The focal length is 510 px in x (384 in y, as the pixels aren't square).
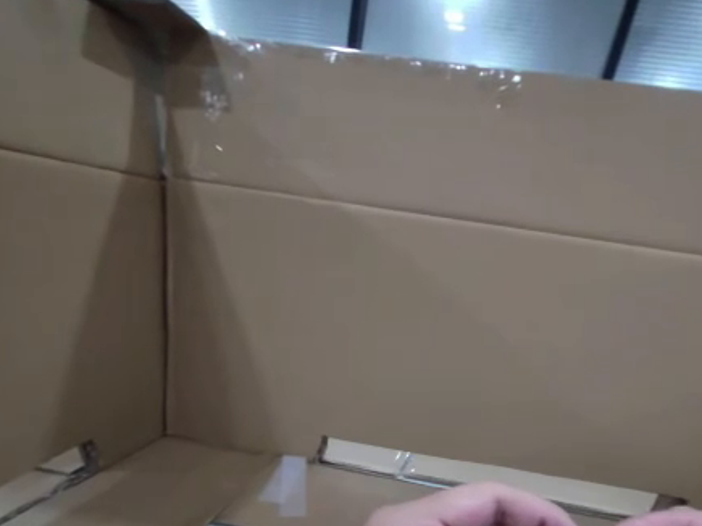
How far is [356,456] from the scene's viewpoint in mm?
675

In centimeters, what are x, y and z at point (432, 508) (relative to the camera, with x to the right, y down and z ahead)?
(2.7, 11.3, 15.5)

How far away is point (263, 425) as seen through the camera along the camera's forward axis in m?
0.678

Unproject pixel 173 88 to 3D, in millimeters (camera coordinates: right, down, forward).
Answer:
(-176, -223, 691)

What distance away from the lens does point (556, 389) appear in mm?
566

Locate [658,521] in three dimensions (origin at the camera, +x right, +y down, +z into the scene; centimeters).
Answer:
(10.8, 11.6, 13.9)

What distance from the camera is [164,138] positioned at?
0.700 metres

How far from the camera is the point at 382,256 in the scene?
24.65 inches

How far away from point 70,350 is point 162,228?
0.219m

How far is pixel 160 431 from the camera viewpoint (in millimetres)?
733

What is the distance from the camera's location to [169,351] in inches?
28.57

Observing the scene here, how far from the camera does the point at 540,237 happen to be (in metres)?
0.578

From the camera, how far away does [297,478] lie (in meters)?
0.613
